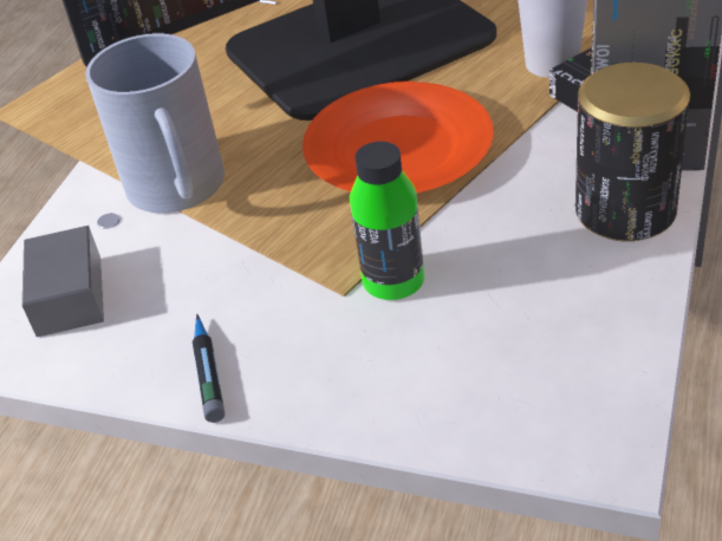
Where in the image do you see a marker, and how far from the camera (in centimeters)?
(207,375), 71.9 centimeters

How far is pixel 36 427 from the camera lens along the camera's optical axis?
1.574 metres

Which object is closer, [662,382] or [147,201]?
[662,382]

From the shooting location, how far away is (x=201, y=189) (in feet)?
2.841

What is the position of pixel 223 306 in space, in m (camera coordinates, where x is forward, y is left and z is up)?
(0.785, 0.099, -0.026)

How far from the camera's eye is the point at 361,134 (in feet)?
2.986

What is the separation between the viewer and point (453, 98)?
3.006 ft

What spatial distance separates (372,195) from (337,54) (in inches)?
12.70

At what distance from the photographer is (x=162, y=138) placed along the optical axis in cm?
82.1

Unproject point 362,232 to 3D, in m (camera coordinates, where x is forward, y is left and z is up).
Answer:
(0.731, -0.001, 0.026)

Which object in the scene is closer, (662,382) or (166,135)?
(662,382)

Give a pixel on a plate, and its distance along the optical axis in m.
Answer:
(404, 118), 0.919 m

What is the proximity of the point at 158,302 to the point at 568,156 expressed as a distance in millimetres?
343

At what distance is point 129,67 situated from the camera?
863mm

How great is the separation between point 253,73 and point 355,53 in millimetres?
95

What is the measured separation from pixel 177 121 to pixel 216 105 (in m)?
0.160

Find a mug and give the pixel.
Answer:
(157, 122)

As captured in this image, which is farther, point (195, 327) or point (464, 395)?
point (195, 327)

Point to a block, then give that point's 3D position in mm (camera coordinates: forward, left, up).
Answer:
(62, 281), at (772, 213, -8)

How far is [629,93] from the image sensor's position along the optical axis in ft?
2.403

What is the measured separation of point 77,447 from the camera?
1.537 meters
